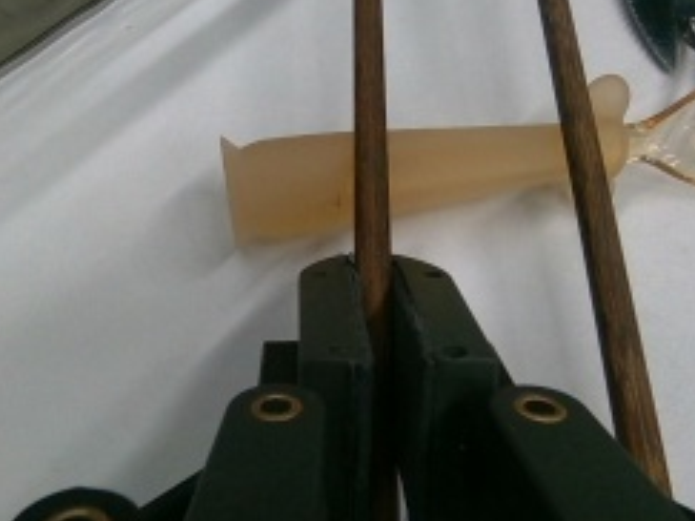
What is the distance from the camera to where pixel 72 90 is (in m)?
0.139

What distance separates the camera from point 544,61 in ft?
0.512

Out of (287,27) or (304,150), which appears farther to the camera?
(287,27)

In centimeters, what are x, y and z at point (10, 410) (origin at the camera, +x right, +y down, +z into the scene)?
(-5.9, 2.6, 10.5)

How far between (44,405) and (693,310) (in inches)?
4.96

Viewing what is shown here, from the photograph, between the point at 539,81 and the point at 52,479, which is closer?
the point at 52,479

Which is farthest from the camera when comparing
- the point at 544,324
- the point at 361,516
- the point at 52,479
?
the point at 544,324

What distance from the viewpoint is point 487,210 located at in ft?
0.441

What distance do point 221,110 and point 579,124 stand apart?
76 mm

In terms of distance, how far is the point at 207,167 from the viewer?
13.2 cm

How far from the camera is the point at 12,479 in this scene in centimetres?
10.1

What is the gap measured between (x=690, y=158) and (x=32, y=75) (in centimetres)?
14.8

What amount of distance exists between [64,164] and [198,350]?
0.052 metres

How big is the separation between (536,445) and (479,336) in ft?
0.062

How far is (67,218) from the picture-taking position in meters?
0.124

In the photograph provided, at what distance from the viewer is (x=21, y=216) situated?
12.3cm

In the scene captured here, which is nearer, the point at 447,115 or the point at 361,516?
the point at 361,516

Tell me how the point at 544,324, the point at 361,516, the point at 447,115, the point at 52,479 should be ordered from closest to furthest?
the point at 361,516, the point at 52,479, the point at 544,324, the point at 447,115

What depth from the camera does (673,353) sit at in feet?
0.404

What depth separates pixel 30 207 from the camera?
12.4cm

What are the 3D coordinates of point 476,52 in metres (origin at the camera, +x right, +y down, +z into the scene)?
(0.031, -0.051, 0.155)

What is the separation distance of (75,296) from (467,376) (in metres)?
0.079

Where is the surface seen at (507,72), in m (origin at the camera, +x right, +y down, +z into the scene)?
(0.039, -0.045, 0.153)
